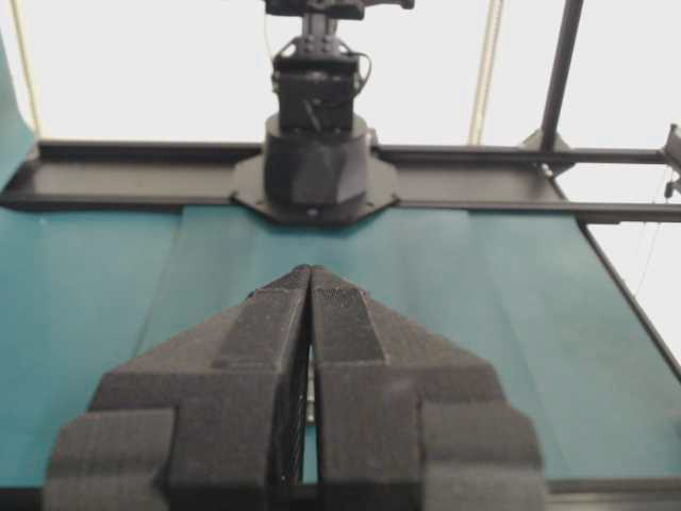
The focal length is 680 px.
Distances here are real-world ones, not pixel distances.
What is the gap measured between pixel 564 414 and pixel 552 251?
255 mm

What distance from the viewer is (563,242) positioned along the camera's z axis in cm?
73.9

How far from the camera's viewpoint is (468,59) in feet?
3.811

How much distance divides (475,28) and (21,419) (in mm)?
938

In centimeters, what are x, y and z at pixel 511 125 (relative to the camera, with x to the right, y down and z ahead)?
(33.2, -22.8, 122.4)

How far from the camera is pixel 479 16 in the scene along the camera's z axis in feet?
3.680

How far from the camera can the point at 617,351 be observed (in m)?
0.573

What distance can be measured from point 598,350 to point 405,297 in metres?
0.172

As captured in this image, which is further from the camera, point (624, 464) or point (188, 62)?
point (188, 62)

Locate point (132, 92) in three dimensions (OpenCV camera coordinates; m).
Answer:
(-0.342, -0.279, 1.184)

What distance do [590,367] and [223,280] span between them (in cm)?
33.3

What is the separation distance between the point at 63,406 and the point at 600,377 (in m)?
0.419

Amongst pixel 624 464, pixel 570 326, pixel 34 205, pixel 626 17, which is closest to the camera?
pixel 624 464

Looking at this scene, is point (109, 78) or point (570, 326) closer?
point (570, 326)

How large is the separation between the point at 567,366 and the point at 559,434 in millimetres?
83

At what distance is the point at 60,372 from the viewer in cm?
53.9

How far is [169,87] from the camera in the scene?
1.179 m

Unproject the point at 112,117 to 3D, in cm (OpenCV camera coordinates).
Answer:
(-38.6, -23.9, 121.2)

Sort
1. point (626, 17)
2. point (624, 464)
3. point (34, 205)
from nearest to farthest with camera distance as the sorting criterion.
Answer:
point (624, 464)
point (34, 205)
point (626, 17)

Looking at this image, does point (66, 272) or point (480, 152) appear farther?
point (480, 152)

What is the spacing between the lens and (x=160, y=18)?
3.658ft

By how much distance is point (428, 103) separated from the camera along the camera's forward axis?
1.209m

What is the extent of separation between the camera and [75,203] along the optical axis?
2.550 feet
